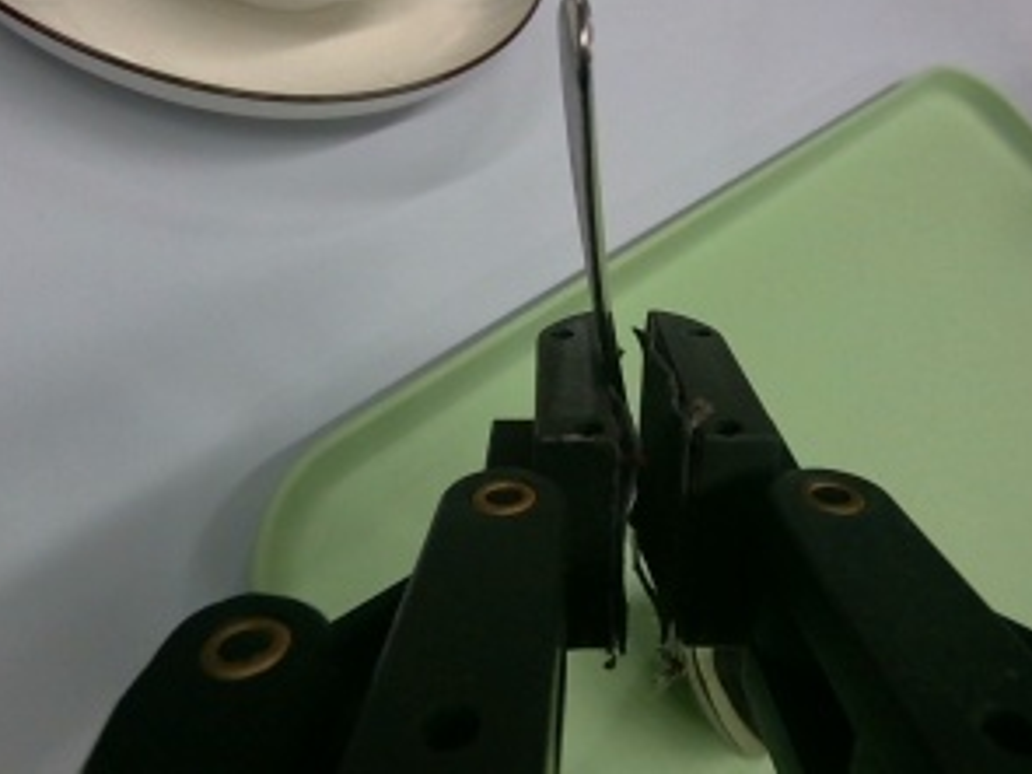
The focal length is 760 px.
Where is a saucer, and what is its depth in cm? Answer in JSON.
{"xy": [355, 57], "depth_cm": 22.4}
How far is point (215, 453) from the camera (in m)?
0.171
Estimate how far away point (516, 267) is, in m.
0.224
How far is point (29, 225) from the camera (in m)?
0.178
